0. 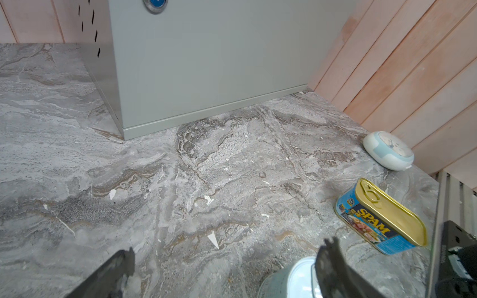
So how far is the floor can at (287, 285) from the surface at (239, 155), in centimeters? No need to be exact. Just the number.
20
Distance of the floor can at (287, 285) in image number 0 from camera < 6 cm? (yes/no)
no
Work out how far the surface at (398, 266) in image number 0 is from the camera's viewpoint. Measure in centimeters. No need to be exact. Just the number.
29
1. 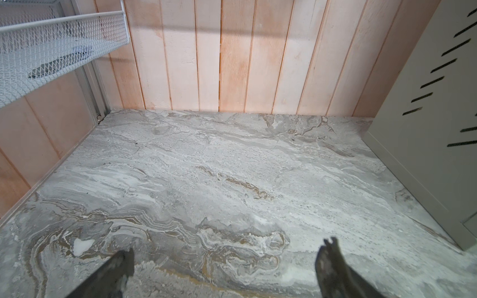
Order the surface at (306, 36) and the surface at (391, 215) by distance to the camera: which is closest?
surface at (391, 215)
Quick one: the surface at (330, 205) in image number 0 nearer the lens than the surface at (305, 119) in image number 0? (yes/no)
yes
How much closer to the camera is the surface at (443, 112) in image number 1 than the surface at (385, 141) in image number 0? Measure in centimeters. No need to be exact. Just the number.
20
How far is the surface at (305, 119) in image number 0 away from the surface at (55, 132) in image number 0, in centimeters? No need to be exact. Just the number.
49
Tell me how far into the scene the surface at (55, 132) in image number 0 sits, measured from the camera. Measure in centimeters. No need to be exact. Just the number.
24
